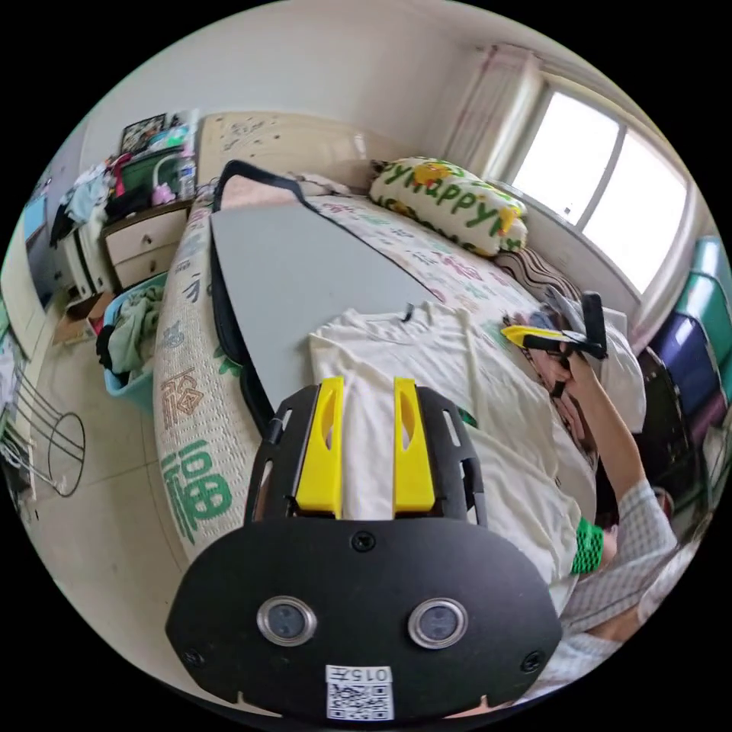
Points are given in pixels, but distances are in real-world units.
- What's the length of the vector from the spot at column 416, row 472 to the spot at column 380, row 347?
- Estimated: 9.5 inches.
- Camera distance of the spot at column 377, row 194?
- Depth: 40.8 inches.
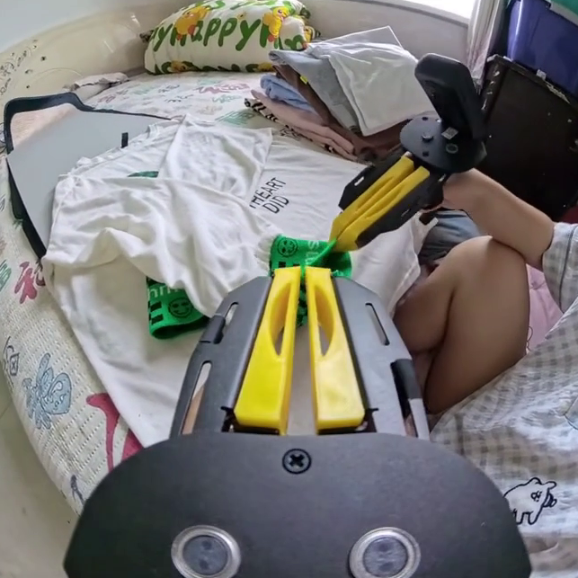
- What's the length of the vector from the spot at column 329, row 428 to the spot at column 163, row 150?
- Estimated: 20.3 inches.
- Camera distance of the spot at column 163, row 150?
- Depth: 15.9 inches.
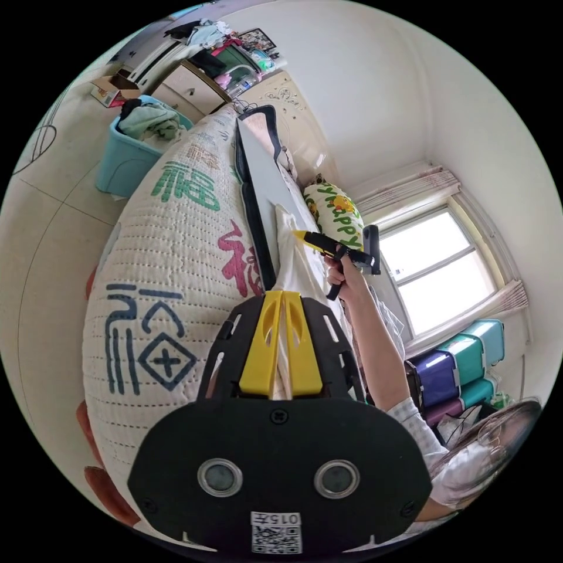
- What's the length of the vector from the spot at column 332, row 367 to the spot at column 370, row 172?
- Estimated: 103.6 inches.
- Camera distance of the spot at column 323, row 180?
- Depth: 61.8 inches.
